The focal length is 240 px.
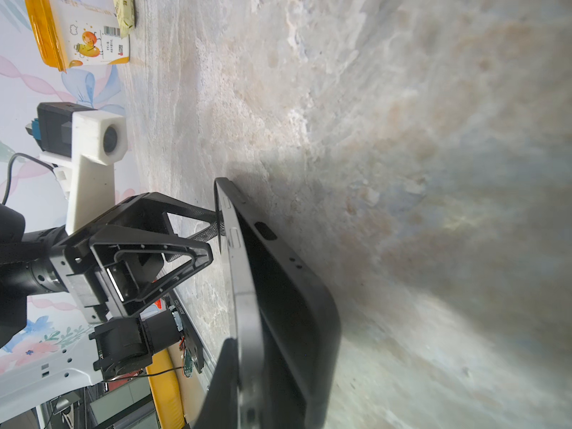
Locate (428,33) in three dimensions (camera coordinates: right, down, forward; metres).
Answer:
(0.043, -0.052, 0.081)

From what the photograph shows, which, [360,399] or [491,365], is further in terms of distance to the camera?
[360,399]

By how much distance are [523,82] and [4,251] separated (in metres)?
0.282

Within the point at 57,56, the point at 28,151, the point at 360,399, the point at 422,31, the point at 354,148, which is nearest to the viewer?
the point at 422,31

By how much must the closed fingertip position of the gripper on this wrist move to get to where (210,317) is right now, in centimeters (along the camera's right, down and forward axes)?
(-8.9, 8.1, 22.3)

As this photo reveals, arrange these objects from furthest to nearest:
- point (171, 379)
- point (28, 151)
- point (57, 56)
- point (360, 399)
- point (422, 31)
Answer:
point (171, 379), point (28, 151), point (57, 56), point (360, 399), point (422, 31)

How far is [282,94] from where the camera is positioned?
131mm

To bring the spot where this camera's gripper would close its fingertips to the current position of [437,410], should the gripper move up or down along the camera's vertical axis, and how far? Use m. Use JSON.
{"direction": "down", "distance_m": 0.023}

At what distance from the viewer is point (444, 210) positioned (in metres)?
0.089

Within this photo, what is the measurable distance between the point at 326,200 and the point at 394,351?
70 mm

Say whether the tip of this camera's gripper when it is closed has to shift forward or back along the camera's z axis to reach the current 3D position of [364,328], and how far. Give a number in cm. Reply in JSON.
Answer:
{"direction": "forward", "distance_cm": 3.2}

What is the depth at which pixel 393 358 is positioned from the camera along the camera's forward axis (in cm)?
11.6

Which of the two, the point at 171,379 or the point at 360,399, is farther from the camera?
the point at 171,379

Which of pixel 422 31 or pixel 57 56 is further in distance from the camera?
pixel 57 56

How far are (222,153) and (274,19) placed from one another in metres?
0.098

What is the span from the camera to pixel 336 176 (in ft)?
0.385

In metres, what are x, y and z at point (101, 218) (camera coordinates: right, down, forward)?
(-0.149, 0.003, 0.173)

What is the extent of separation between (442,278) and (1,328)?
1.038 feet

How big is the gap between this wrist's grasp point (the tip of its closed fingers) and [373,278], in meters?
0.063

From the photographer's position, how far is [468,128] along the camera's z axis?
0.080m

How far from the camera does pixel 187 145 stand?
0.251 metres

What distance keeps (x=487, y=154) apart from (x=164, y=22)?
28.3 cm

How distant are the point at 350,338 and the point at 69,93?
0.673m

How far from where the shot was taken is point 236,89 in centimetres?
16.1

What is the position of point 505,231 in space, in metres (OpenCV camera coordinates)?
(0.062, 0.005, 0.080)

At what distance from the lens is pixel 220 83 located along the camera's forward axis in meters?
0.175

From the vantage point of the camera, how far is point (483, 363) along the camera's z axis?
9.1 centimetres
